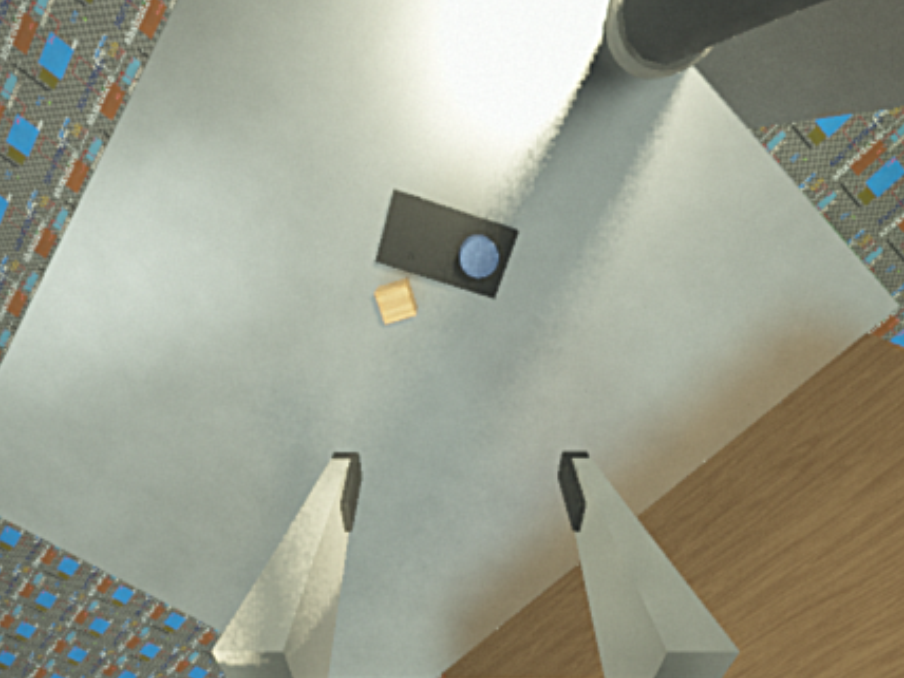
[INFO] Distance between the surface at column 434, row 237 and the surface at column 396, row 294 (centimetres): 6.2
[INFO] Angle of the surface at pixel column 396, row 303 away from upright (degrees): 89
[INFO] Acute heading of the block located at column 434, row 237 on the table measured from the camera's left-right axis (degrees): 18
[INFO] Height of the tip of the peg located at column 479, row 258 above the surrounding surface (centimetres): 2.7
